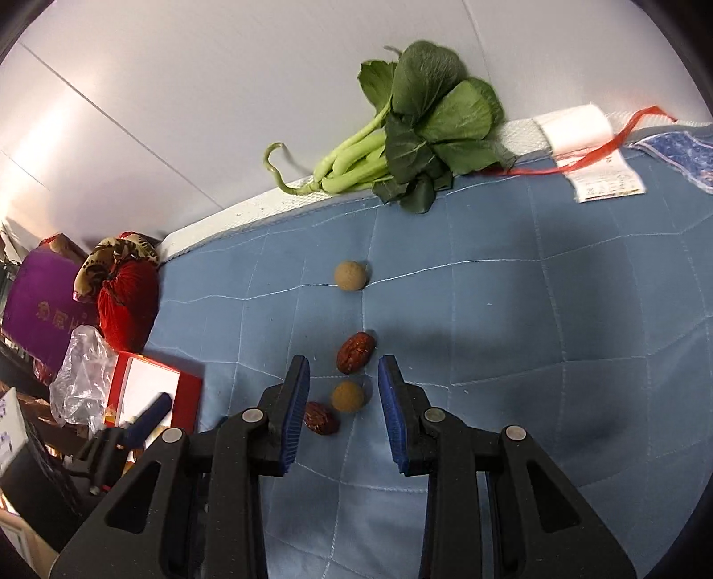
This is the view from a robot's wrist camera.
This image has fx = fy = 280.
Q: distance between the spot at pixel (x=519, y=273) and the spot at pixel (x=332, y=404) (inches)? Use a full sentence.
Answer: Taking depth into account, the spot at pixel (x=519, y=273) and the spot at pixel (x=332, y=404) are 6.0 in apart.
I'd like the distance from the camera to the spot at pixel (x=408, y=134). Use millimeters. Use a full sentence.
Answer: From the viewpoint of this photo, the spot at pixel (x=408, y=134) is 169 mm away.
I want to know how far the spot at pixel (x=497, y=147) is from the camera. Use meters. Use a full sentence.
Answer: Along the camera's viewing axis, the spot at pixel (x=497, y=147) is 0.159 m out.
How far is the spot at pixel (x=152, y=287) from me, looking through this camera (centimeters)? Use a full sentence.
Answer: The range from the camera to the spot at pixel (x=152, y=287) is 39.0 cm.
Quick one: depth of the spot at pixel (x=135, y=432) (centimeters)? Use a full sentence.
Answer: The spot at pixel (x=135, y=432) has a depth from the camera of 13.3 cm.
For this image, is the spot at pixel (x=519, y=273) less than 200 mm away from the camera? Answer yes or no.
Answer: Yes
